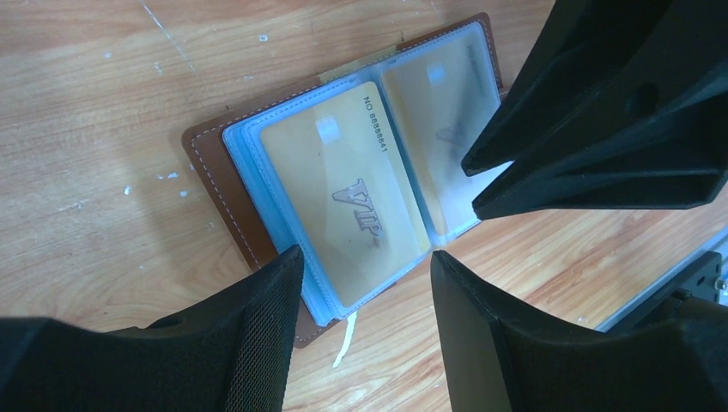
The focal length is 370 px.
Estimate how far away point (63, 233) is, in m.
0.124
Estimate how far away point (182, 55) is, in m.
0.132
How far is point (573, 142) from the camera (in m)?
0.114
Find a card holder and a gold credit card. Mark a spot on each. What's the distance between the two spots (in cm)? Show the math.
Card holder: pixel (233, 196), depth ≈ 14.5 cm
Gold credit card: pixel (330, 146), depth ≈ 14.8 cm
Difference in the image plane ≈ 4.3 cm
Depth difference = 14.8 - 14.5 = 0.3 cm
Straight-line distance = √(difference in the image plane² + depth difference²) = √(4.3² + 0.3²) = 4.3 cm
